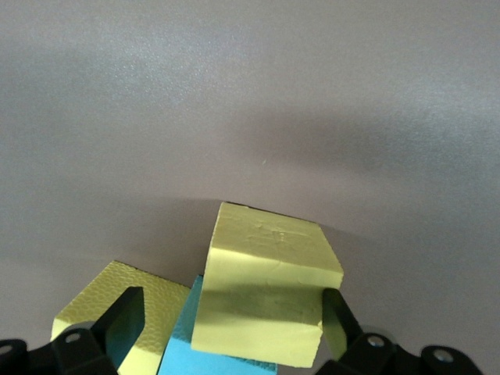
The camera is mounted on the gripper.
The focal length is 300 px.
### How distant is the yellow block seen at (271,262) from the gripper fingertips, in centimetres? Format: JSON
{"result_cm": 4.5}

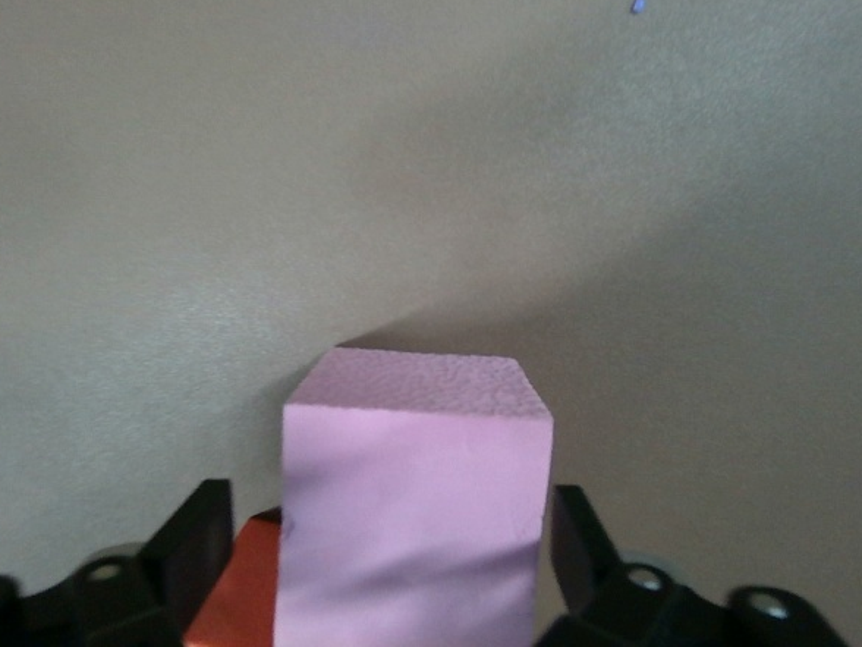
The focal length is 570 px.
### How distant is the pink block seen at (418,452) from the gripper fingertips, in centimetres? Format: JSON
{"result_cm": 5.1}

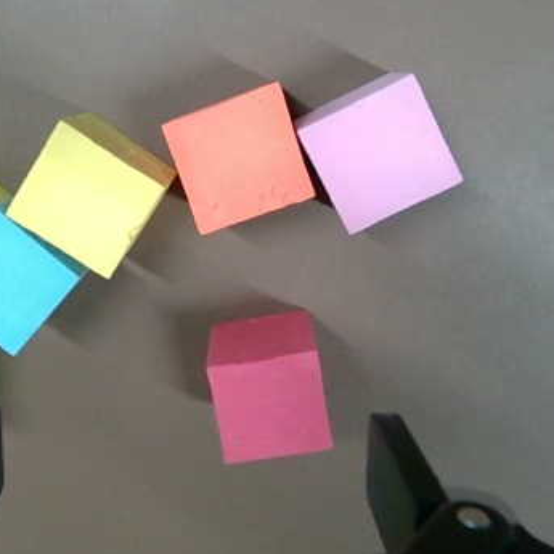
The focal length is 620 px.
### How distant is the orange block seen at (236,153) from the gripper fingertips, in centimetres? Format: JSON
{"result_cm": 17.2}

